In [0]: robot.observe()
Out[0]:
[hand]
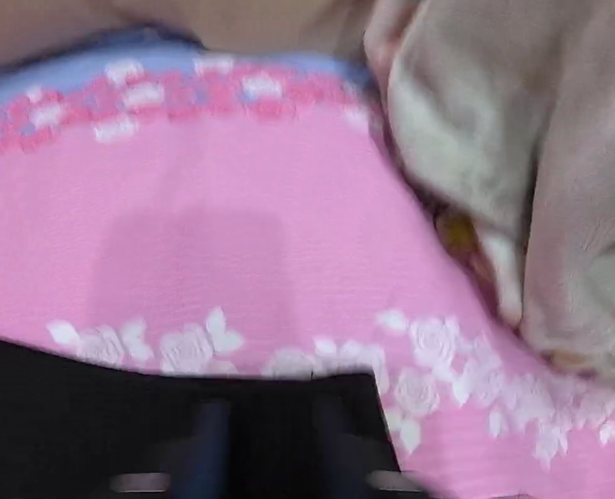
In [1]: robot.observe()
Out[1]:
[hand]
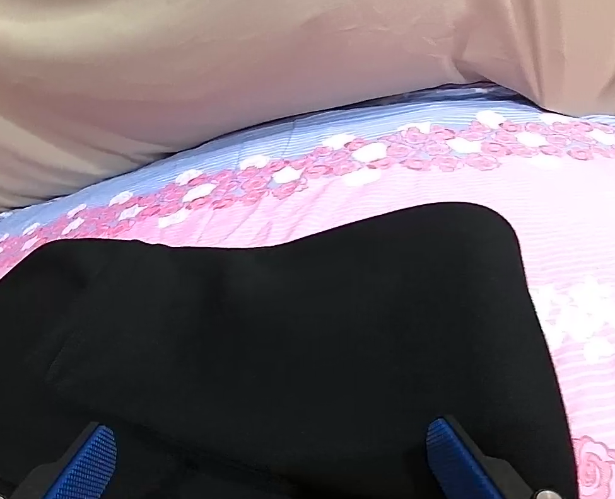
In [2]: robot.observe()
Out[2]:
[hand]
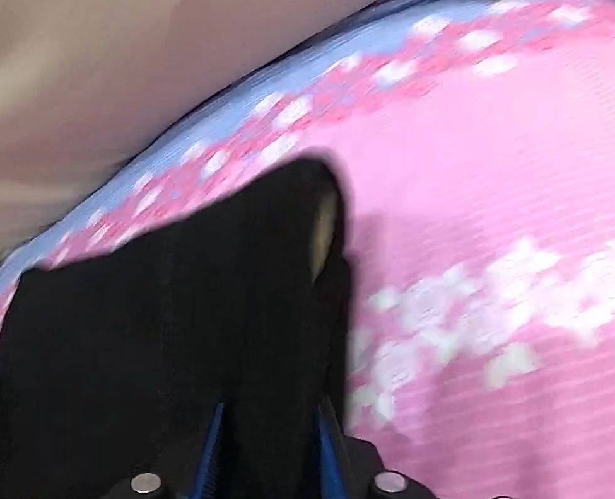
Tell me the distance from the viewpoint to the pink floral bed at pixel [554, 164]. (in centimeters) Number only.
16.8
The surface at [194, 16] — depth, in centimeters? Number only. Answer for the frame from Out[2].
34.0
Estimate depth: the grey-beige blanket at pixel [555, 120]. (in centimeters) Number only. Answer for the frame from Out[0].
20.2
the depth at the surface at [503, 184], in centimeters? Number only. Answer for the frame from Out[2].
17.5
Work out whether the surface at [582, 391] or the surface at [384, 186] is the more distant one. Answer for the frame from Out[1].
surface at [384, 186]
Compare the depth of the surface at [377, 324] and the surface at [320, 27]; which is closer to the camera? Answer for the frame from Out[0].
surface at [377, 324]
